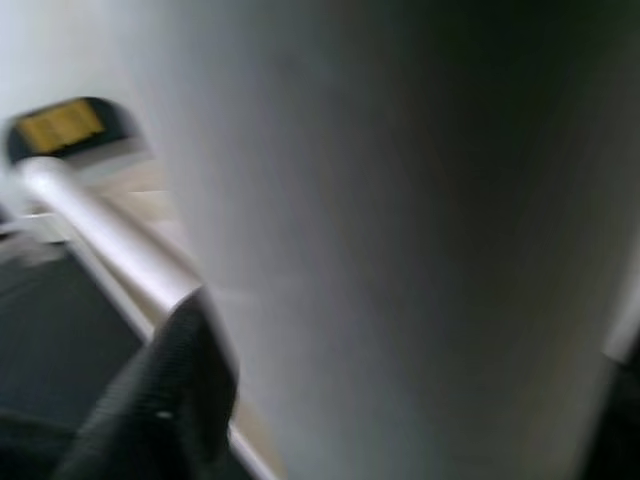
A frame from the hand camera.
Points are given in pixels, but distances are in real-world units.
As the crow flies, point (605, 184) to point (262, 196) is fifty-nine millimetres.
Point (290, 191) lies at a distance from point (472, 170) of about twenty-eight millimetres.
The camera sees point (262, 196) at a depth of seventy-nine millimetres.
